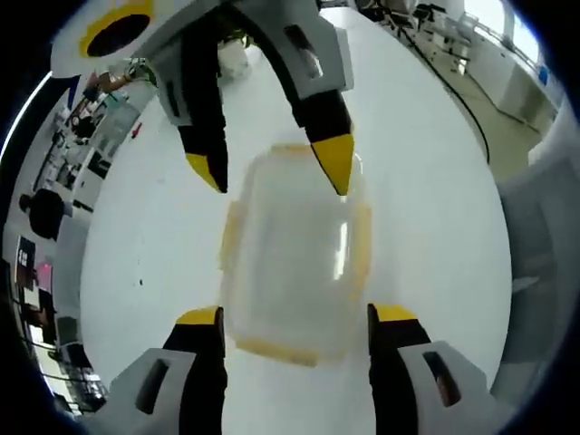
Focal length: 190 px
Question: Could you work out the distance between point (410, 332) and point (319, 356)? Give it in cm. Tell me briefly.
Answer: My estimate is 13.7 centimetres.

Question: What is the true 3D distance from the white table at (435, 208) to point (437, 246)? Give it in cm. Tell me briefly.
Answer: Somewhere around 4.5 centimetres.

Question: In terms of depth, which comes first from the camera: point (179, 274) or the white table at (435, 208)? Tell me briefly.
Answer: It's the white table at (435, 208).

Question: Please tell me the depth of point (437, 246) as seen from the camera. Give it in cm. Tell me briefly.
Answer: Estimated at 16.7 centimetres.

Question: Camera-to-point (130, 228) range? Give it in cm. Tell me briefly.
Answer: The depth is 31.1 centimetres.

